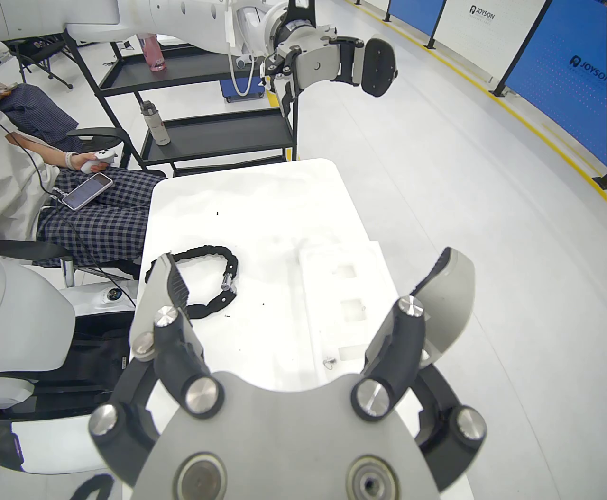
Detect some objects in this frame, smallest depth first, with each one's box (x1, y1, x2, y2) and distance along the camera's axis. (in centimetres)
- smartphone: [61, 172, 113, 211], 71.9 cm
- pink water bottle: [137, 33, 166, 71], 88.0 cm
- white water bottle: [140, 100, 170, 146], 105.4 cm
- black shelf cart: [64, 32, 298, 176], 117.6 cm
- blue plastic crate: [220, 76, 265, 102], 194.4 cm
- white partition panel: [434, 0, 545, 79], 215.6 cm
- blue partition panel: [389, 0, 442, 36], 279.7 cm

